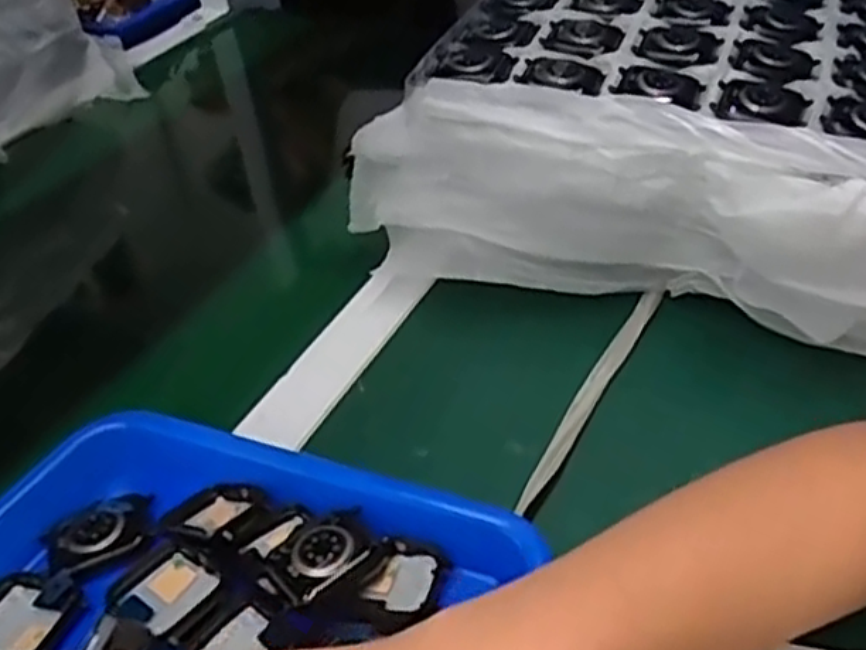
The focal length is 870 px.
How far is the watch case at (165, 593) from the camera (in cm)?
35.2
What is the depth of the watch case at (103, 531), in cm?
38.5
